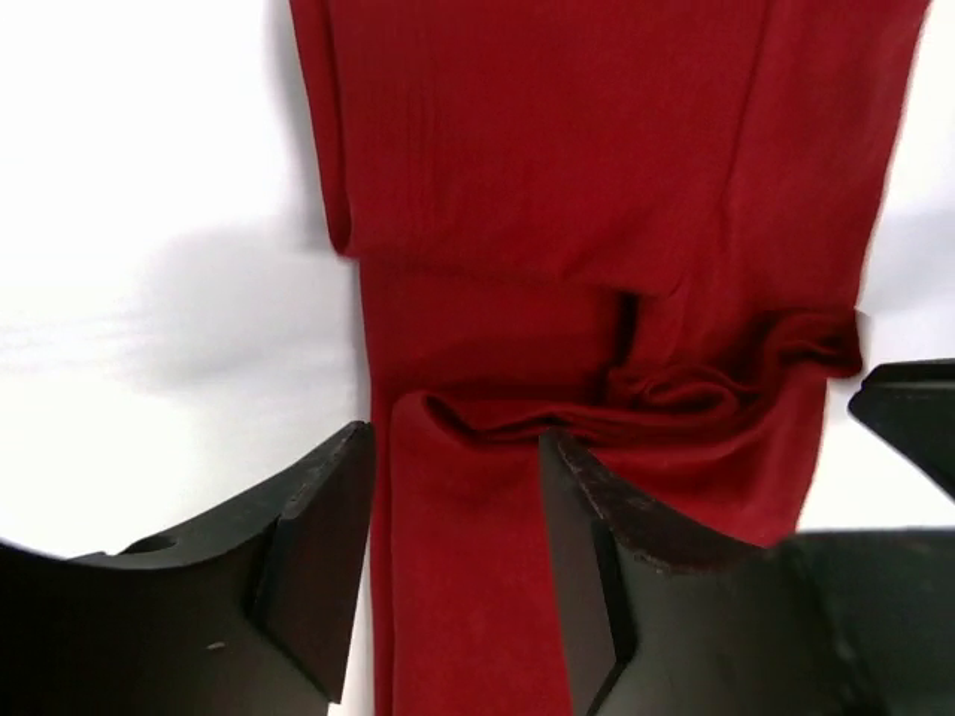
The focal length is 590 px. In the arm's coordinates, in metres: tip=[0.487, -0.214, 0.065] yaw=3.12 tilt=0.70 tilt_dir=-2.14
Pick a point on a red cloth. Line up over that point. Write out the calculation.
Red cloth: at (605, 208)
Spot straight below the gripper: (421, 392)
Offset right in the picture ≈ 0.060 m
Offset up in the picture ≈ 0.052 m
Picture right, in the arm's axes = (cos(yaw), sin(yaw)) = (cos(3.12), sin(3.12)) = (-1.000, 0.022)
Picture up, in the arm's axes = (-sin(yaw), cos(yaw)) = (-0.022, -1.000)
Move = offset right · picture right + offset up · picture up = 0.060 · (-1.000, 0.022) + 0.052 · (-0.022, -1.000) = (-0.061, -0.051) m
Goal = tip + move = (0.487, -0.214) + (-0.061, -0.051) = (0.426, -0.265) m
Length of the move = √((-0.061)² + (-0.051)²) = 0.080 m
Lined up already (within 0.02 m)? 0.080 ≥ 0.02, so no
